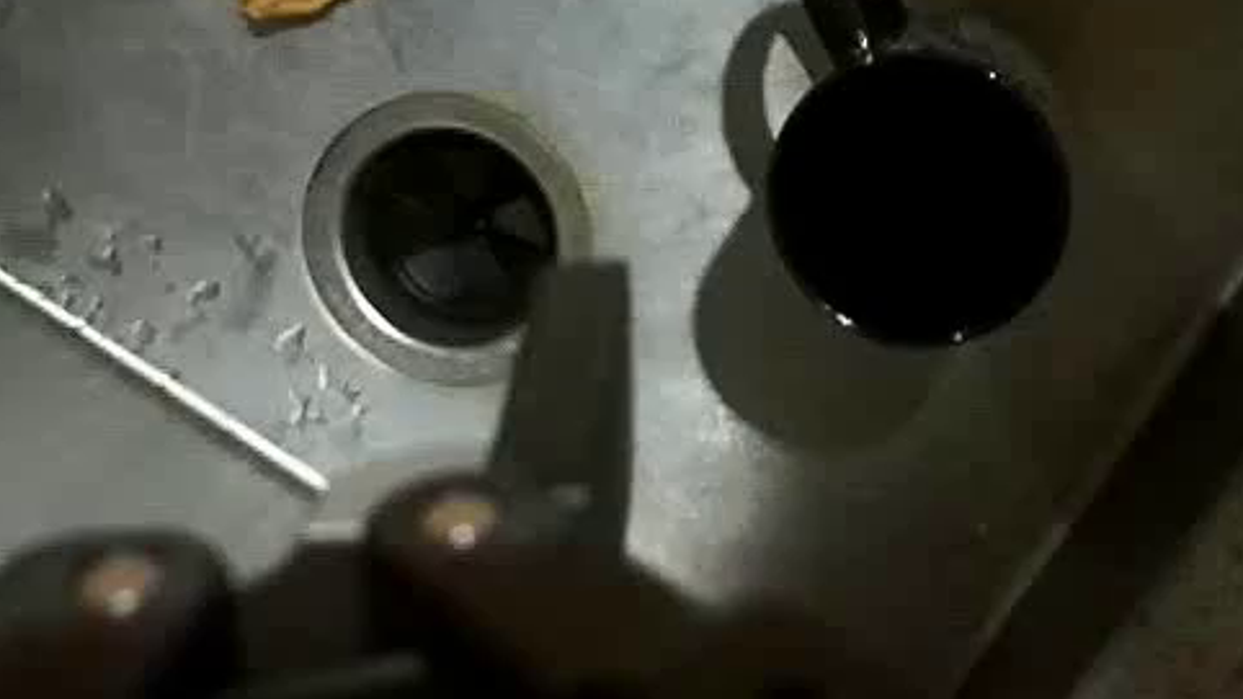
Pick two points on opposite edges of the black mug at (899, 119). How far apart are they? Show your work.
Physical size ~ 8.2 cm
Edges: (773, 250), (973, 44)
Size in pixels = sqrt((973 - 773)**2 + (250 - 44)**2) = 287 px
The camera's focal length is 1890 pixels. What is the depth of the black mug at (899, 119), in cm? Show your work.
Distance from the camera = focal length * physical size / size in pixels = 1890 * 8.2 / 287 = 54.0 cm
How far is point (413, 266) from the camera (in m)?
0.733
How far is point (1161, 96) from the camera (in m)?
0.675
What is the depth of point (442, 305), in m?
0.733
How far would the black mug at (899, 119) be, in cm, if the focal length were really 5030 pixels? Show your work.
Distance from the camera = focal length * physical size / size in pixels = 5030 * 8.2 / 287 = 143.7 cm
